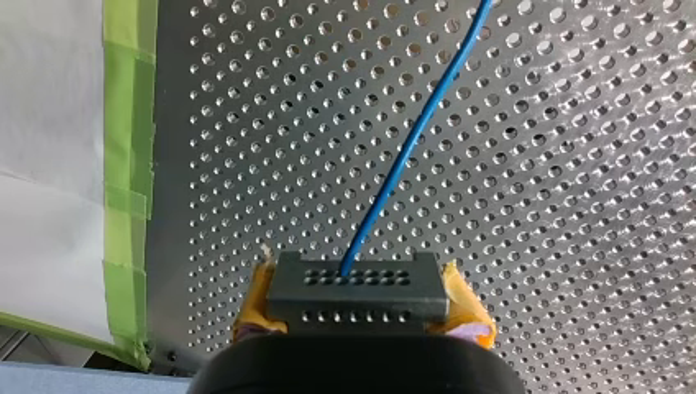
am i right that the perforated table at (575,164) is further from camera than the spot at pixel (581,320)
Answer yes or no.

No

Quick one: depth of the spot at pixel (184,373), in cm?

56 cm

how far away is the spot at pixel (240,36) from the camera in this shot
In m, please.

0.34 m

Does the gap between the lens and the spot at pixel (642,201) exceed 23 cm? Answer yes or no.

Yes

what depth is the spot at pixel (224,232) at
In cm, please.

44 cm

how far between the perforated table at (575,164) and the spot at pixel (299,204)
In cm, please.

21 cm

